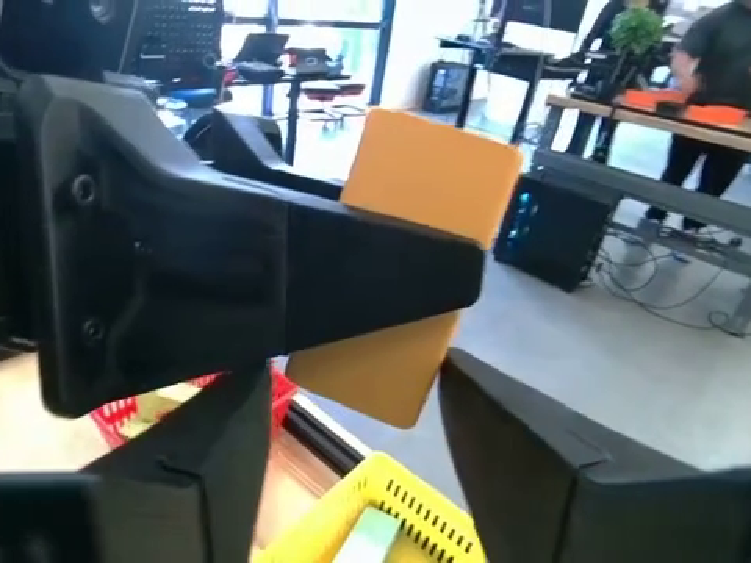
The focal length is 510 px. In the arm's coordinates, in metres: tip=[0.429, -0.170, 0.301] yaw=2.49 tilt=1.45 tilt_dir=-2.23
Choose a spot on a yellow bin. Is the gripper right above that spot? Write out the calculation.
Yellow bin: pixel (382, 485)
Spot straight below the gripper: (362, 369)
Error right in the image ≈ 0.065 m
Error up in the image ≈ 0.194 m, ignoring height (the point only appears below the landing spot because of the viewpoint)
Image right, in the arm's axes = (cos(yaw), sin(yaw)) = (cos(2.49), sin(2.49)) = (-0.795, 0.606)
Image up, in the arm's axes = (-sin(yaw), cos(yaw)) = (-0.606, -0.795)
Move = error right * image right + error up * image up = 0.065 * (-0.795, 0.606) + 0.194 * (-0.606, -0.795) = (-0.169, -0.115) m
New position = tip + move = (0.429, -0.170) + (-0.169, -0.115) = (0.260, -0.285) m
Distance to move = sqrt((-0.169)^2 + (-0.115)^2) = 0.204 m
Lined up (within 0.02 m)? 0.204 >= 0.02, so no
